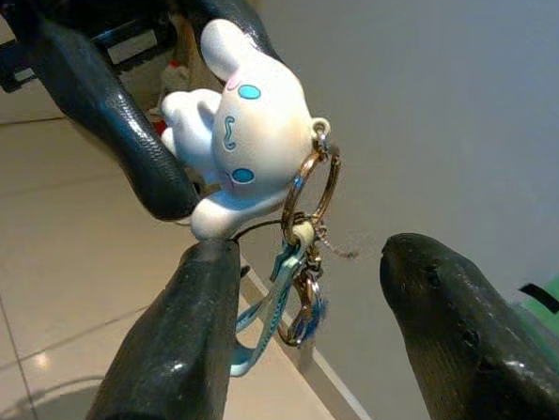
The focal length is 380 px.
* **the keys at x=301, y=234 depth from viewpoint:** 113 mm
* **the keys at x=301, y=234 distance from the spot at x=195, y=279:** 46 mm
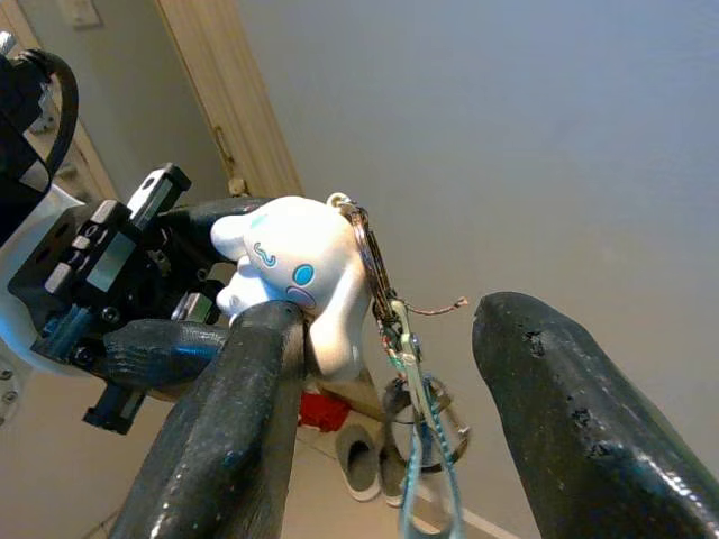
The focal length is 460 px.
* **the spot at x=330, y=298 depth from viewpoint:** 112 mm
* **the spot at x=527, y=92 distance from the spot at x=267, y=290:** 413 mm
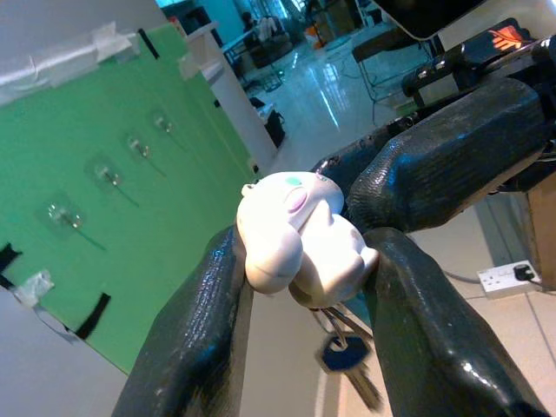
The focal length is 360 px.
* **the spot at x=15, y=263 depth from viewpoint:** 367 mm
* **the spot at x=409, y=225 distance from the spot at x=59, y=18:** 600 mm
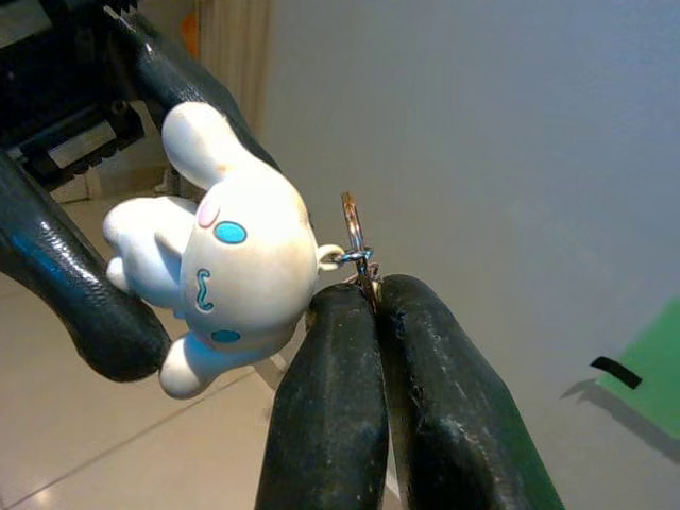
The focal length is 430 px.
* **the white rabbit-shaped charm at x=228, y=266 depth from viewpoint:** 81 mm
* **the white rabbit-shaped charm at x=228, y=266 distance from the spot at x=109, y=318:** 32 mm
